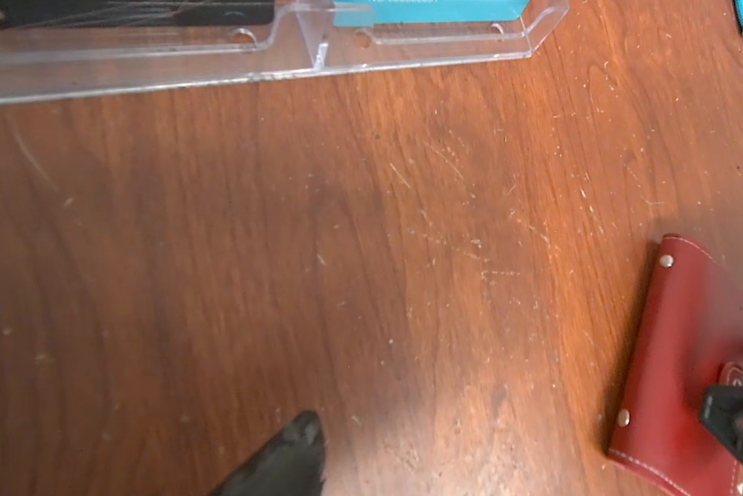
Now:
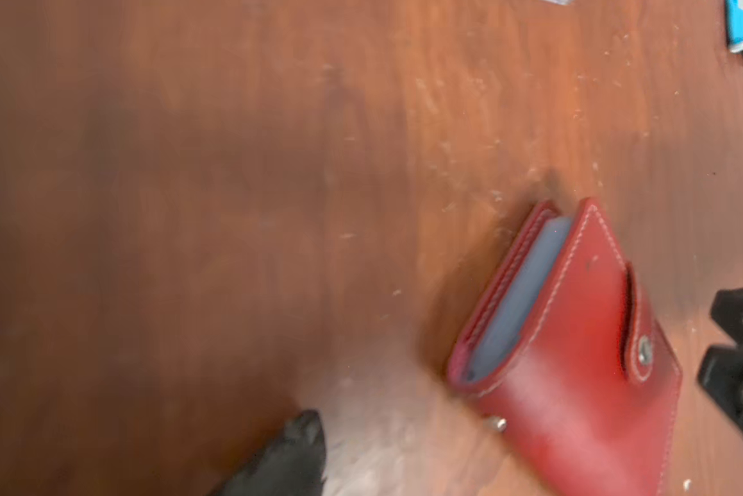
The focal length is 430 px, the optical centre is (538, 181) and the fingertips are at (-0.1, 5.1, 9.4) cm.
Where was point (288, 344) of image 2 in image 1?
[303, 396]
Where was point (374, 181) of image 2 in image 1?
[361, 255]
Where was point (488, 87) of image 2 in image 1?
[457, 152]
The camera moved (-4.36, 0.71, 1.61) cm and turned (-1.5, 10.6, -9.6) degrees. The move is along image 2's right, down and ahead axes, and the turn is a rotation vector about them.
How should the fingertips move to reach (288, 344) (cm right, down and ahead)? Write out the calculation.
In image 1: (303, 396)
Lens distortion: small
Without the rotation = (303, 396) rotated by (1.5, -10.6, 9.6) degrees = (153, 357)
Disparity in x = 153 − 288 = -135 px
Pixels from centre = 153 − 538 = -385 px
Depth = (focal length × move right − pixels from centre × move ahead) ÷ disparity = (430 × (-4.36) − (-385) × 1.61) ÷ (-135) = (-1874.8 − (-619.85)) ÷ (-135) = -1254.95 ÷ (-135) = 9.3 cm
Right of the camera ≈ -5.4 cm
Down from the camera ≈ 3.3 cm
From the fingertips = (right, down, depth) − fingertips = (-5.4, 3.3, 9.3) − (-0.1, 5.1, 9.4) = (-5.3, -1.8, -0.1) cm
Between the fingers? no
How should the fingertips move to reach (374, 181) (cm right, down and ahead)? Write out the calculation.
In image 1: (361, 255)
Lens distortion: small
Without the rotation = (361, 255) rotated by (1.5, -10.6, 9.6) degrees = (250, 210)
Disparity in x = 250 − 374 = -124 px
Pixels from centre = 250 − 538 = -288 px
Depth = (focal length × move right − pixels from centre × move ahead) ÷ disparity = (430 × (-4.36) − (-288) × 1.61) ÷ (-124) = (-1874.8 − (-463.68)) ÷ (-124) = -1411.12 ÷ (-124) = 11.4 cm
Right of the camera = (x − centre x) × depth ÷ focal length = (374 − 538) × 11.4 ÷ 430 = -4.3 cm
Down from the camera = (y − centre y) × depth ÷ focal length = (181 − 181) × 11.4 ÷ 430 = 0.0 cm
From the fingertips = (right, down, depth) − fingertips = (-4.3, 0.0, 11.4) − (-0.1, 5.1, 9.4) = (-4.2, -5.1, 2.0) cm
Between the fingers? no
